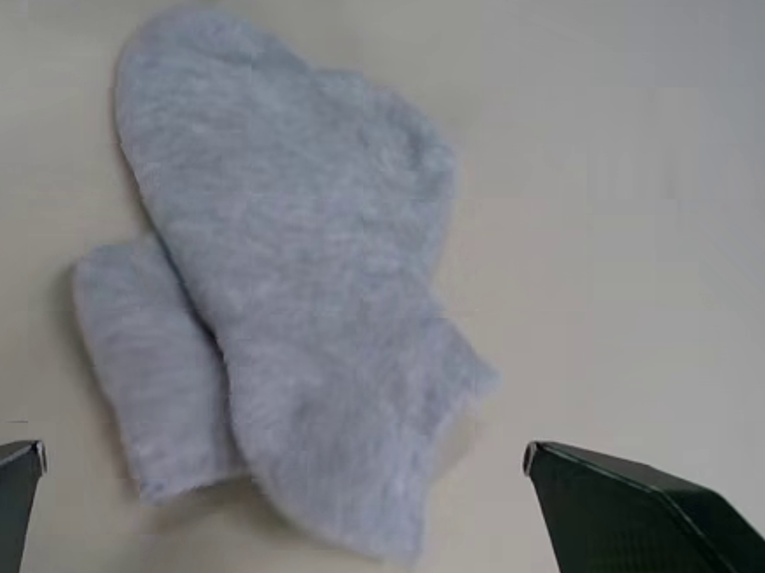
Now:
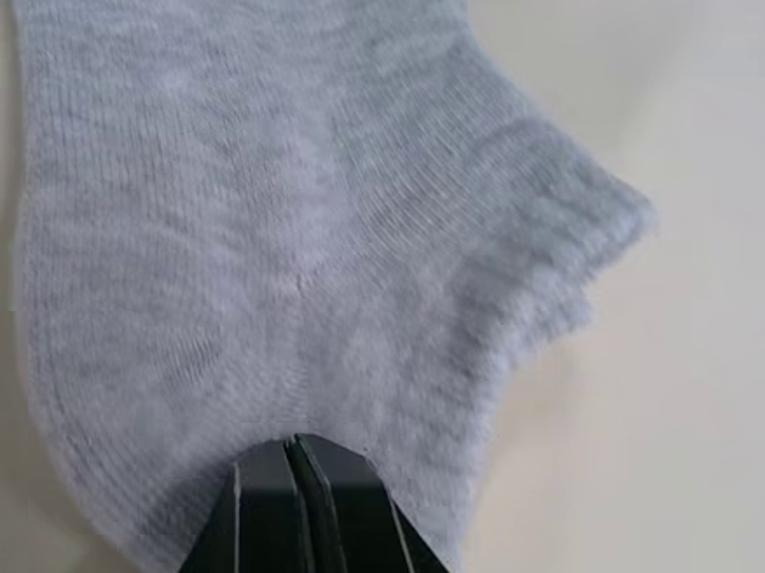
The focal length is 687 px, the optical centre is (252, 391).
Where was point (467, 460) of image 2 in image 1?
[356, 520]
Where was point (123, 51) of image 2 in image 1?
[207, 244]
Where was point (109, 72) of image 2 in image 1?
[197, 255]
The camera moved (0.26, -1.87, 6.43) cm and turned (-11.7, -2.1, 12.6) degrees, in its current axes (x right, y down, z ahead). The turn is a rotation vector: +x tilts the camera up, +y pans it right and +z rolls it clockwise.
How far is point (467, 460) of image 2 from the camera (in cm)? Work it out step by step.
In image 1: (356, 520)
Lens distortion: small
Corrected for the turn = (356, 520) rotated by (11.7, 2.1, -12.6) degrees = (390, 351)
Parallax in y = 351 - 460 = -109 px
Pixels from centre = 351 - 391 = -40 px
Depth = (focal length * move down - pixels from centre * move ahead) / parallax = (687 * (-1.87) - (-40) * 6.43) / (-109) = (-1284.69 - (-257.2)) / (-109) = -1027.49 / (-109) = 9.4 cm
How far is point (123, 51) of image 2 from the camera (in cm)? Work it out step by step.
In image 1: (207, 244)
Lens distortion: small
Corrected for the turn = (207, 244) rotated by (11.7, 2.1, -12.6) degrees = (181, 102)
Parallax in x = 181 - 123 = 58 px
Pixels from centre = 181 - 252 = -71 px
Depth = (focal length * move right - pixels from centre * move ahead) / parallax = (687 * 0.26 - (-71) * 6.43) / 58 = (178.62 - (-456.53)) / 58 = 635.15 / 58 = 11.0 cm
